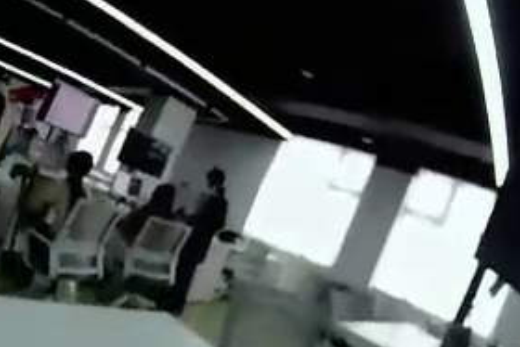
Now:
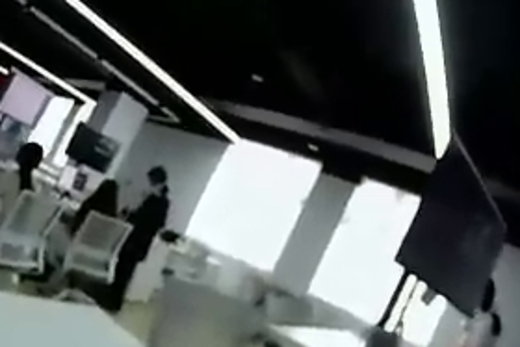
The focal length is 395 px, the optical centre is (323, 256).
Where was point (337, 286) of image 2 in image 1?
[397, 280]
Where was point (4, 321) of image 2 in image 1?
[71, 334]
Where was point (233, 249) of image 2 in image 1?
[292, 246]
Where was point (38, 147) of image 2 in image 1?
[87, 155]
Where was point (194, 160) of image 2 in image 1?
[248, 159]
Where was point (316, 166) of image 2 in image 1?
[370, 158]
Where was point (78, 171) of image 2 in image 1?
[132, 177]
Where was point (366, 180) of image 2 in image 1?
[423, 172]
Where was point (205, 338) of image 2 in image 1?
[273, 338]
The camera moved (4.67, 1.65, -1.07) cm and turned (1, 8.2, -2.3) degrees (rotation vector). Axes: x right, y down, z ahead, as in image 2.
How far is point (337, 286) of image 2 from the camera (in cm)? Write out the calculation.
Match in image 1: (397, 280)
Lens distortion: small
Corrected for the turn = (397, 280) rotated by (-1, -8.2, 2.3) degrees = (339, 288)
Disparity in x = 339 − 337 = 2 px, too small to triangulate
Estimated depth ≈ 503.5 cm
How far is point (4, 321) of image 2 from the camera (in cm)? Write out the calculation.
Match in image 1: (71, 334)
Lens distortion: too large to triangulate
Estimated depth ≈ 68.7 cm
